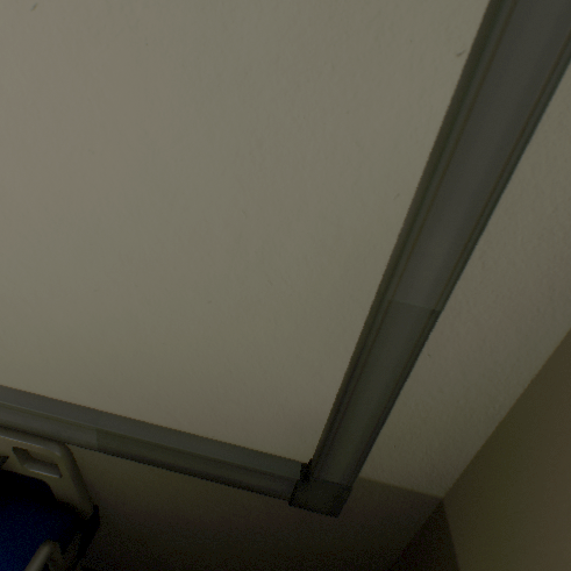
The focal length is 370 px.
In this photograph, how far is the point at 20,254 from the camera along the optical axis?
71cm

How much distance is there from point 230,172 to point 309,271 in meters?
0.21

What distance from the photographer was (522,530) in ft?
2.04

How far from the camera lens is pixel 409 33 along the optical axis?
0.49 metres

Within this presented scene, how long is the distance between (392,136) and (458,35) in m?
0.13

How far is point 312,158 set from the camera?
0.57m

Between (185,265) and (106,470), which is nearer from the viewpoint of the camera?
(185,265)

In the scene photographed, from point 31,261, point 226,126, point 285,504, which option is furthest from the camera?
point 285,504

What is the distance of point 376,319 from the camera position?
0.63 meters

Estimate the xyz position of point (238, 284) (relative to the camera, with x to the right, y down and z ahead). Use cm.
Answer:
(-9, 0, 68)

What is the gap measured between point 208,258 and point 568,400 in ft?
2.10

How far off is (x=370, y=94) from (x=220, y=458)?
0.80 meters

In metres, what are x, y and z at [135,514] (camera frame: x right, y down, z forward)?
(-0.47, 0.72, 1.11)

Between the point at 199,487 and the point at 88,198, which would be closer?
the point at 88,198

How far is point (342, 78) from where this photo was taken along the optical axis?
0.52 meters

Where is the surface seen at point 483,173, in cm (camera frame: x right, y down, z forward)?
(26, -15, 50)

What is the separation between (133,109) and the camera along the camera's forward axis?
57cm

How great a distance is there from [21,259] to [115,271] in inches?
7.7

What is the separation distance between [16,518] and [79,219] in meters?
0.89

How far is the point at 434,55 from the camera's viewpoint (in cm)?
49

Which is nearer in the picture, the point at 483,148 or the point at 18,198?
the point at 483,148

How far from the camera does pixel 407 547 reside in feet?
3.26

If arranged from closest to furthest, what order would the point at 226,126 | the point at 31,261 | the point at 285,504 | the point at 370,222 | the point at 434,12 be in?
the point at 434,12
the point at 226,126
the point at 370,222
the point at 31,261
the point at 285,504
